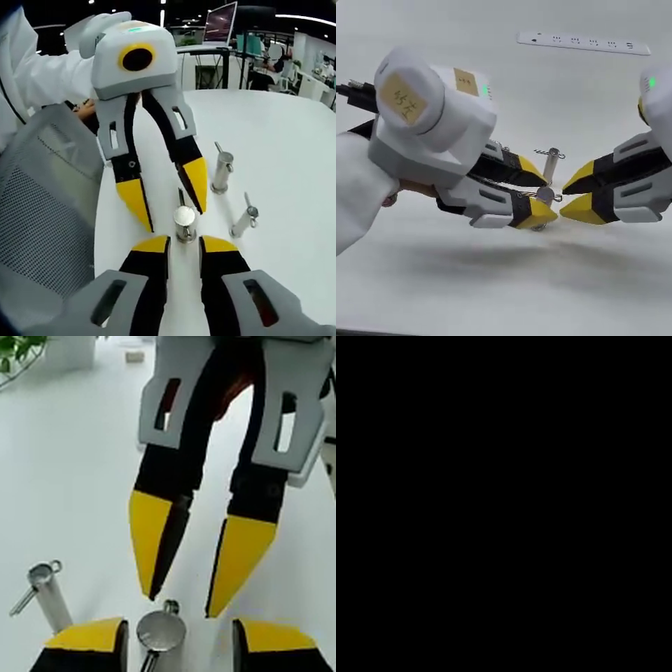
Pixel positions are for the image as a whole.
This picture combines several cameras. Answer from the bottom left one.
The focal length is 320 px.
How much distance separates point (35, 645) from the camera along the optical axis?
0.17 metres

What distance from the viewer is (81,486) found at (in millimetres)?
317

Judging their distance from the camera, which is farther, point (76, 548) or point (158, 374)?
point (76, 548)

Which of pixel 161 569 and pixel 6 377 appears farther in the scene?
pixel 6 377

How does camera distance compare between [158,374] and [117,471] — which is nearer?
[158,374]

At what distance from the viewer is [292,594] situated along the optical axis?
0.21 metres

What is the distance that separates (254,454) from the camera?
0.412 ft

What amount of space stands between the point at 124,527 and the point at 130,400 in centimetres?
33.7

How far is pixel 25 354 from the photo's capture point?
63.8 cm

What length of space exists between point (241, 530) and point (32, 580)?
0.10 m

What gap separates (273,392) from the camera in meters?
0.12

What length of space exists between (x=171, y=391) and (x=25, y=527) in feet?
0.62

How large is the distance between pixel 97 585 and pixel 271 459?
15.2cm

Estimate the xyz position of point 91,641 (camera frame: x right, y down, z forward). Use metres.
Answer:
(-0.024, 0.044, 0.094)

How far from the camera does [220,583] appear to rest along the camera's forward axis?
129mm

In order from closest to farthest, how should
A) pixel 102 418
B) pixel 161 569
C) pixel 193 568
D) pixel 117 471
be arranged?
pixel 161 569, pixel 193 568, pixel 117 471, pixel 102 418

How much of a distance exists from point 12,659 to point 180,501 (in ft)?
0.47

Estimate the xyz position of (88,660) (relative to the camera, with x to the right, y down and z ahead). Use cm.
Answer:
(-2.3, 4.6, 8.4)

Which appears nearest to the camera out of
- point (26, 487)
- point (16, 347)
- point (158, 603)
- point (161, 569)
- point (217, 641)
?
point (161, 569)

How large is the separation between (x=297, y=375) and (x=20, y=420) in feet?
1.51

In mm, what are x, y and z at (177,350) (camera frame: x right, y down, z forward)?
(4, -73, 140)

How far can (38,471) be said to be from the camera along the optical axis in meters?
0.34

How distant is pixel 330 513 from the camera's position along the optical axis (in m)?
0.29
